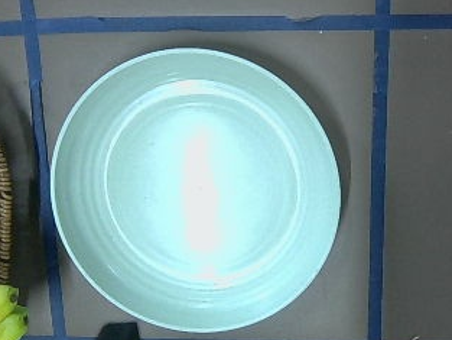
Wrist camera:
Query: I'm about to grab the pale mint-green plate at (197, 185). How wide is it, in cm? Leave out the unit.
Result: 19.5
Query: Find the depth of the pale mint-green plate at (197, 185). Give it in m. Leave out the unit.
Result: 0.471
